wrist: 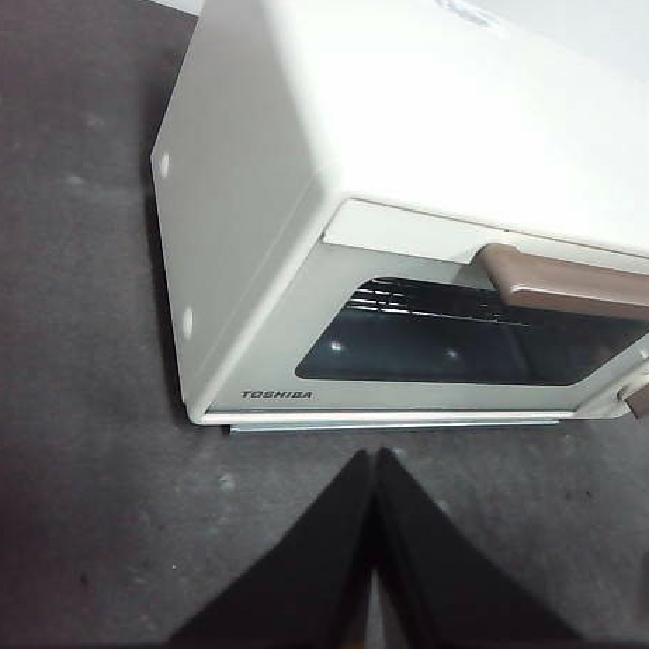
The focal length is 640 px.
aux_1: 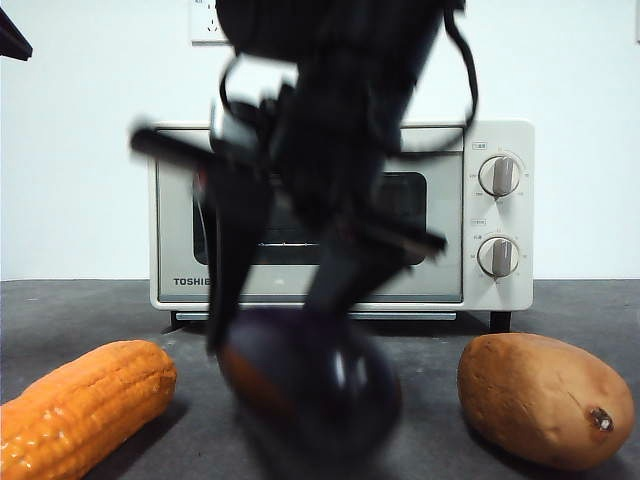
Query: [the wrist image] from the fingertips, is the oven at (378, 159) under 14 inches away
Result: Yes.
